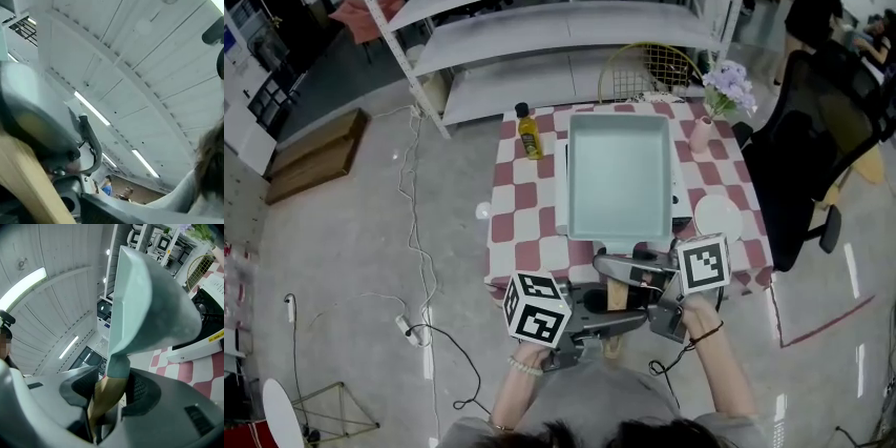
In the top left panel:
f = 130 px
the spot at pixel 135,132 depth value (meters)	3.48
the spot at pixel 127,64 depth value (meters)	2.23
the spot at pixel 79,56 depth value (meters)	2.62
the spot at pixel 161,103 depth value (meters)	2.38
